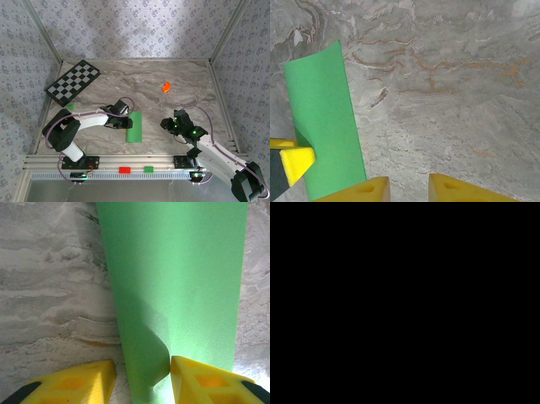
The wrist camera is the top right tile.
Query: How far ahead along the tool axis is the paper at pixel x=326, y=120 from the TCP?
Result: 141 millimetres
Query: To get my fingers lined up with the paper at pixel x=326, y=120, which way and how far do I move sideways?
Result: 82 millimetres to the left
